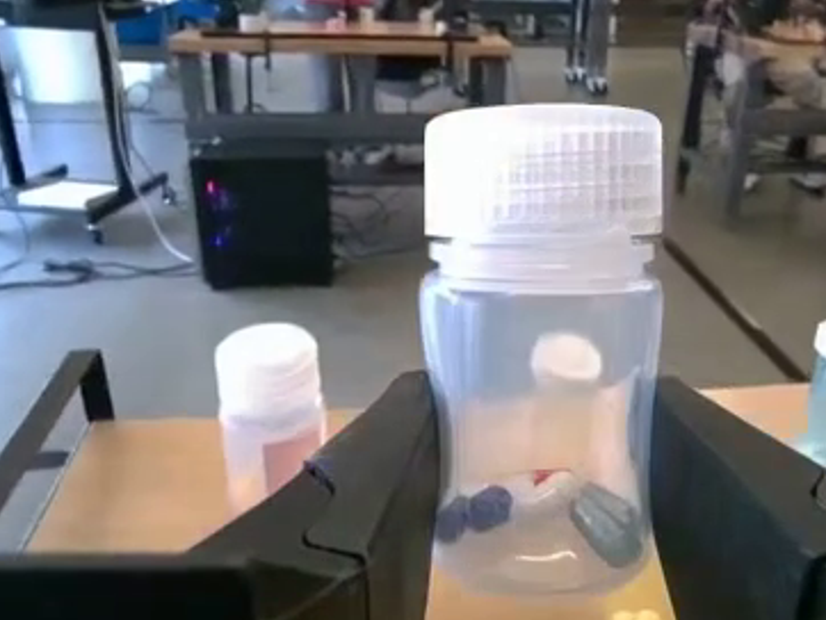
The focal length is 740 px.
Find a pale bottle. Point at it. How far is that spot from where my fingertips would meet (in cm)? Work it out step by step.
Where the fingertips would meet: at (552, 413), depth ≈ 11.0 cm
Pale bottle: at (270, 393), depth ≈ 22.9 cm
Ahead = object depth − fingertip depth = 22.9 − 11.0 = 11.9 cm
Right of the fingertips ≈ -7.6 cm
Down from the fingertips ≈ 1.5 cm
Straight-line distance = √(ahead² + right² + down²) = √(11.9² + (-7.6)² + 1.5²) = 14.2 cm
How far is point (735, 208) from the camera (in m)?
3.491
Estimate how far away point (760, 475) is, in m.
0.074
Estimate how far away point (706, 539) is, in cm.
8.0
